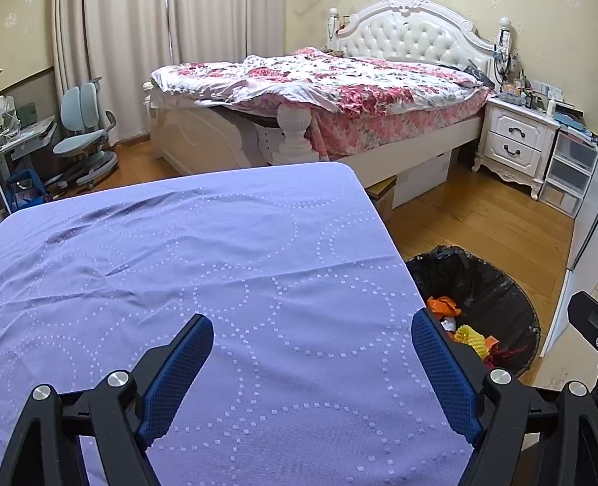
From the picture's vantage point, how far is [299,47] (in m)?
3.033

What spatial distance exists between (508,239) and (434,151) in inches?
23.35

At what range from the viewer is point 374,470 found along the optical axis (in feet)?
0.474

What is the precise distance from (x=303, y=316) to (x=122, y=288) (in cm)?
19.5

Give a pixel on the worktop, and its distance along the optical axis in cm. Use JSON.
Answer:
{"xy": [189, 300], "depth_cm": 27.0}

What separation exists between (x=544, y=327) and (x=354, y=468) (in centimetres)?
113.4

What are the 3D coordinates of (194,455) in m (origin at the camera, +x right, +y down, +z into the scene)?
(-0.071, 0.142, 0.157)

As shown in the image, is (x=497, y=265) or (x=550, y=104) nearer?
(x=497, y=265)

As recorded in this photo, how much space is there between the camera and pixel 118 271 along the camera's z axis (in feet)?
0.998

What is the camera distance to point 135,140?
2.525 metres

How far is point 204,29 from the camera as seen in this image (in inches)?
91.77

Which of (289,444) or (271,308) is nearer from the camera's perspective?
(289,444)

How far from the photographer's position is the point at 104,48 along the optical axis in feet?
6.028

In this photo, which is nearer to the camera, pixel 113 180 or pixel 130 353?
pixel 130 353

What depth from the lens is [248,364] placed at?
216 millimetres

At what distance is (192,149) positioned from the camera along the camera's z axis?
149.4 centimetres

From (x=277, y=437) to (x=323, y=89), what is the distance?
0.908 meters

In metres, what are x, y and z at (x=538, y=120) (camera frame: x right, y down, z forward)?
(1.469, -0.754, 1.310)
